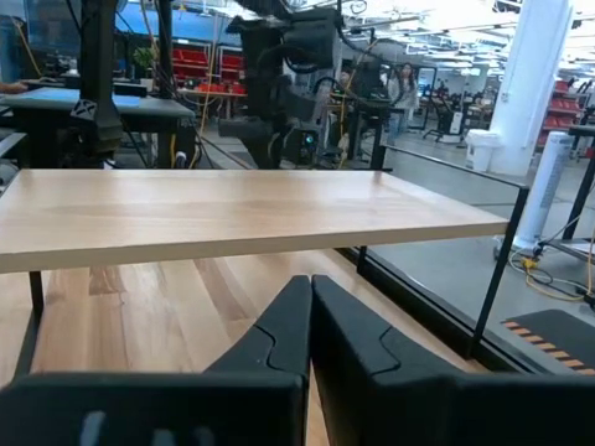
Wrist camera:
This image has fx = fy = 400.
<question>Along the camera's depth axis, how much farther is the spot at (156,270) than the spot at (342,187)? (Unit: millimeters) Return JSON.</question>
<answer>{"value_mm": 109}</answer>
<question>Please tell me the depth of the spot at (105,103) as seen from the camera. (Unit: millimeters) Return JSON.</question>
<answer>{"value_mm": 617}</answer>
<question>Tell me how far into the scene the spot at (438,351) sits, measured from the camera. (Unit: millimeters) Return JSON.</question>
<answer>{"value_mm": 442}</answer>
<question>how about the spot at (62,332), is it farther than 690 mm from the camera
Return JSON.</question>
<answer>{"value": false}</answer>
